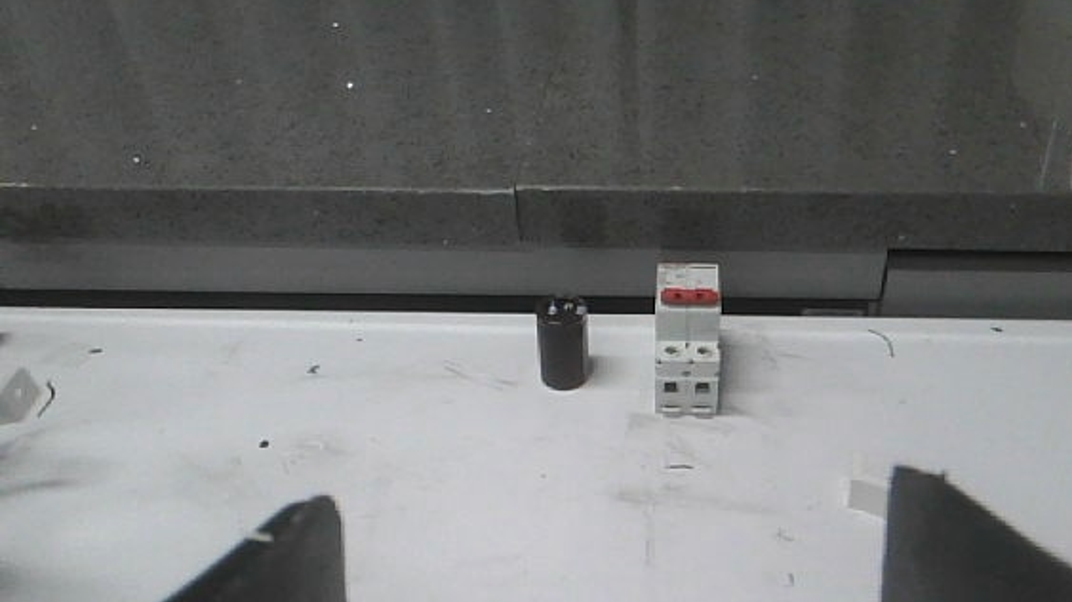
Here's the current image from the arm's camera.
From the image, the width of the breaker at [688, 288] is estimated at 3.4 cm.
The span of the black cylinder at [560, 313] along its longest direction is 5.6 cm.
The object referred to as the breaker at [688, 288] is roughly 8.3 cm long.
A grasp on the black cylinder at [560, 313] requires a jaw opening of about 2.7 cm.
